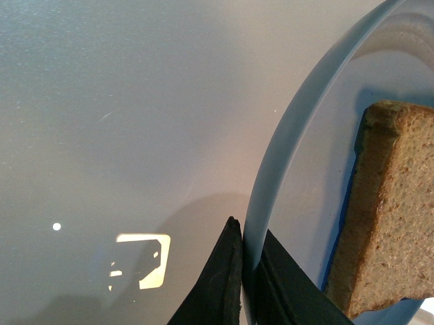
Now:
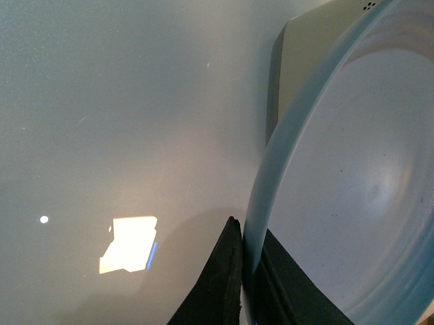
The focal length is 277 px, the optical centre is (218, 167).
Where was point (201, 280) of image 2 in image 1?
on the gripper
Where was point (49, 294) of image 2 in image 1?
out of view
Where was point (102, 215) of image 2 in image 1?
hidden
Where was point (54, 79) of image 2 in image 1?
[197, 144]
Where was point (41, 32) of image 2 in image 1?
[193, 103]
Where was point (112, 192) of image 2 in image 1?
hidden
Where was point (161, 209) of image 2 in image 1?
hidden
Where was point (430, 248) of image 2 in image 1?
out of view
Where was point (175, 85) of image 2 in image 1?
hidden
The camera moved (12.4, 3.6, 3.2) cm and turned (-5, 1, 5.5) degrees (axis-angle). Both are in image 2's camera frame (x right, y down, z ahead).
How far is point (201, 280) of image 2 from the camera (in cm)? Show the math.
Match in image 1: it moves with the camera, so can't triangulate
Depth ≈ 7.0 cm
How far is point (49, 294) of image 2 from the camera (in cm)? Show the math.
Match in image 1: out of view, so can't triangulate
Depth ≈ 26.9 cm
